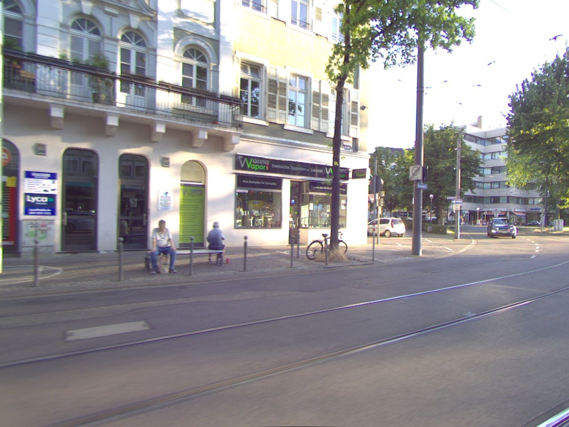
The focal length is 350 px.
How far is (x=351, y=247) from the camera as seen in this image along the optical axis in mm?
15030

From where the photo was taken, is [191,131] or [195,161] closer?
[191,131]

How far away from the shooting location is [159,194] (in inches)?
510

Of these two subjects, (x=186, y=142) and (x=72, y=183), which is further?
(x=186, y=142)

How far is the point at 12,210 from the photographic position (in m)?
11.1

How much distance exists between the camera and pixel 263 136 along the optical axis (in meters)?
15.1

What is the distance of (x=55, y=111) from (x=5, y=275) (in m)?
4.95

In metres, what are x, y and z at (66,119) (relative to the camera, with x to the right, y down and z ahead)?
(-6.89, -2.88, 11.48)

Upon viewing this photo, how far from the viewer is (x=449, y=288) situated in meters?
7.02

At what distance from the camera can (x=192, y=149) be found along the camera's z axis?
1352cm

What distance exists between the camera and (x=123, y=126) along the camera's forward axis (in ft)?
40.4

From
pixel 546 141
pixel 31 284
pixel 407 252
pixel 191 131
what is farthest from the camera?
pixel 546 141

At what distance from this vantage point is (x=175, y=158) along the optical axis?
13212 mm

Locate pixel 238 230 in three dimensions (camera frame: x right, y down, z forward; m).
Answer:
(-1.89, 0.66, 14.57)

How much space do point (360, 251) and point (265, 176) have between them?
5.03 metres

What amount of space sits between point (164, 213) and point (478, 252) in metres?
13.0

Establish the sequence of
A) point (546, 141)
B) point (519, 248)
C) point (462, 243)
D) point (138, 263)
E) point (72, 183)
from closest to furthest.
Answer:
1. point (138, 263)
2. point (72, 183)
3. point (519, 248)
4. point (462, 243)
5. point (546, 141)

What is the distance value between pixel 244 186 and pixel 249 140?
74.4 inches

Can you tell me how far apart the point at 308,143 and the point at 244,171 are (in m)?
3.50

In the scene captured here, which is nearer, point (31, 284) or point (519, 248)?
point (31, 284)

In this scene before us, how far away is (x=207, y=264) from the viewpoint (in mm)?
9995

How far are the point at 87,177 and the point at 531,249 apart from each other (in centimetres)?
1934

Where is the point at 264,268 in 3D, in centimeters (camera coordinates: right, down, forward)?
(-55, 147, 984)
